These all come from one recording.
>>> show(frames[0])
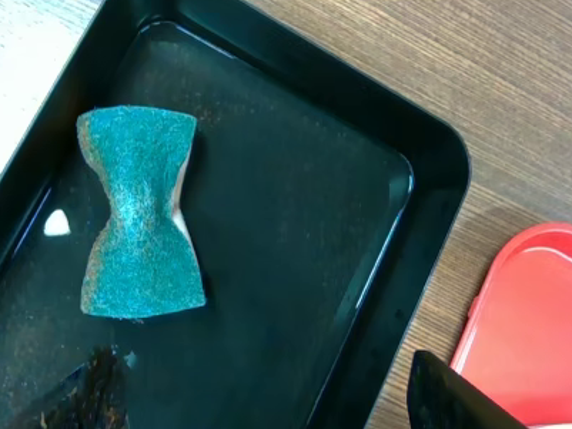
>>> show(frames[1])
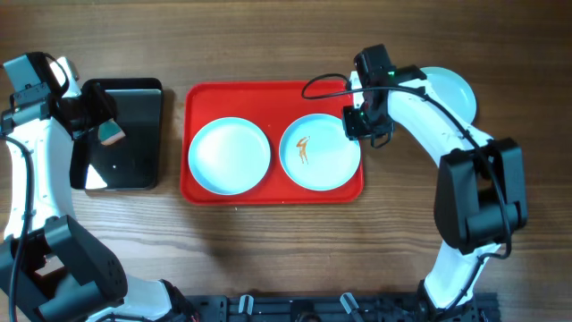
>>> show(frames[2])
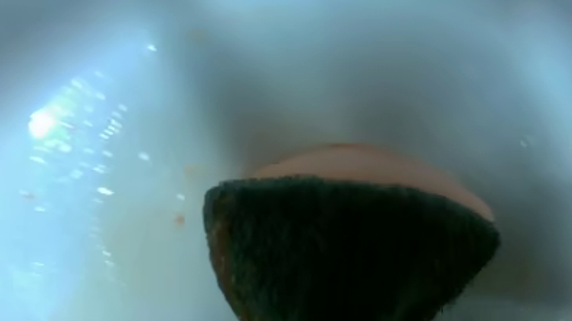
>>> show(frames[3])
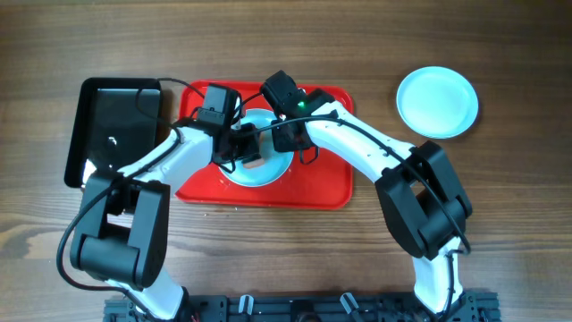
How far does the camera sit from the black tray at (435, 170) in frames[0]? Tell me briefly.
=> It's roughly 24.6 cm from the lens.
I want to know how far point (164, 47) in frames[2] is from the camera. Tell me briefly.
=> Around 9.3 cm.
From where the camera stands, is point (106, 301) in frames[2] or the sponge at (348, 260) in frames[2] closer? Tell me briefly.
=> I'd say the sponge at (348, 260) in frames[2].
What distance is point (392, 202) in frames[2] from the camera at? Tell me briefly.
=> Approximately 7.1 cm.
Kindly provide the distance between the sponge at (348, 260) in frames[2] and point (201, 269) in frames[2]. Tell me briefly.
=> About 4.1 cm, straight-line.
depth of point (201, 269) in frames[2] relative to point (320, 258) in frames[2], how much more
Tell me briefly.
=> I'd say 3.0 cm.
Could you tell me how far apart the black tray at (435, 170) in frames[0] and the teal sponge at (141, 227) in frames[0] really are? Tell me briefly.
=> 15.2 cm or so.
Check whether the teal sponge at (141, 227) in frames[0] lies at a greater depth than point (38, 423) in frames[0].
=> yes
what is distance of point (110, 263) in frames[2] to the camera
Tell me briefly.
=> 9.8 cm or so.
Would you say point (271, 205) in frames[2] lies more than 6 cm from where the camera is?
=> yes
